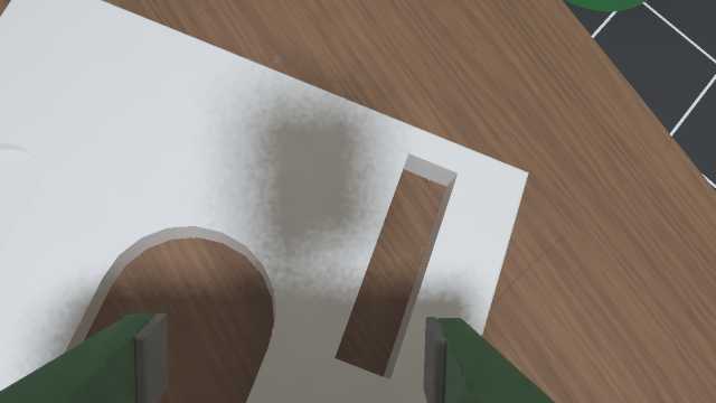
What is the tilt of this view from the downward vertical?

20 degrees.

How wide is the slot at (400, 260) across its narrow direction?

15 mm.

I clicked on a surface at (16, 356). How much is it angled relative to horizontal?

0 degrees.

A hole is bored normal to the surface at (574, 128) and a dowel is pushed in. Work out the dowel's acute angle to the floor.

90 degrees.

